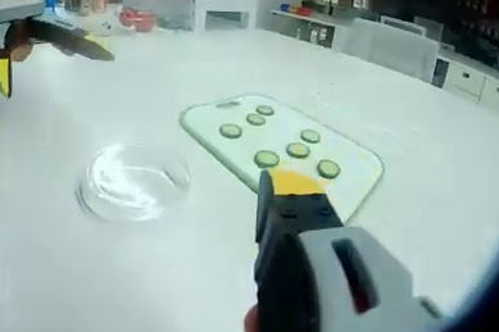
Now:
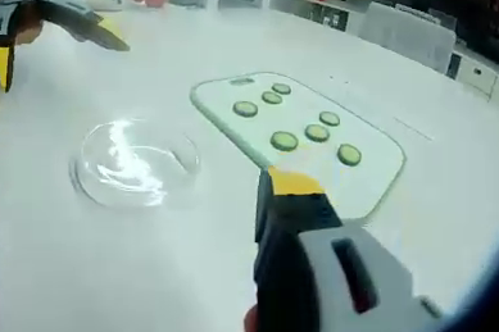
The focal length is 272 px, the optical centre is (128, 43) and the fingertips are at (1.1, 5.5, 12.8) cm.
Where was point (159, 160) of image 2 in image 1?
[153, 180]
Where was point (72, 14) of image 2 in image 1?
[61, 31]
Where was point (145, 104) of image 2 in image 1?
[137, 127]
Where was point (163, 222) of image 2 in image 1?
[158, 235]
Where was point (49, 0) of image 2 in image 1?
[39, 19]
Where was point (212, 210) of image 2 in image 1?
[202, 223]
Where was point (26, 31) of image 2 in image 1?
[18, 48]
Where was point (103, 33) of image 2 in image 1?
[91, 47]
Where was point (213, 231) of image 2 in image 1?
[204, 240]
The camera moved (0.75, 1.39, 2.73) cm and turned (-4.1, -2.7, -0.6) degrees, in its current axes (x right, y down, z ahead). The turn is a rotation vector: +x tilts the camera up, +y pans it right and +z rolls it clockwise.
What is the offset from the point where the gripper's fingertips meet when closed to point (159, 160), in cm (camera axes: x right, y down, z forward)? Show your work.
Same point in image 1: (153, 180)
Lens distortion: too large to triangulate
Depth ~ 22.9 cm
Right of the camera ~ 2.8 cm
Down from the camera ~ 10.7 cm
Offset = (right, down, depth) - fingertips = (2.8, 10.7, 22.9) - (1.1, 5.5, 12.8) = (1.7, 5.2, 10.1) cm
Would closing now pinch that exact spot? no
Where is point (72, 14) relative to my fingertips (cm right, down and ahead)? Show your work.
Same point in image 1: (61, 31)
Lens distortion: small
Without the rotation = (61, 31) rotated by (4.1, 2.7, 0.6) degrees = (74, 11)
Disparity in y = 11 - 14 = -3 px, too small to triangulate
Depth ~ 31.9 cm
Right of the camera ~ -6.7 cm
Down from the camera ~ -3.5 cm
Offset = (right, down, depth) - fingertips = (-6.7, -3.5, 31.9) - (1.1, 5.5, 12.8) = (-7.8, -9.0, 19.1) cm
Would closing now pinch that exact spot? no
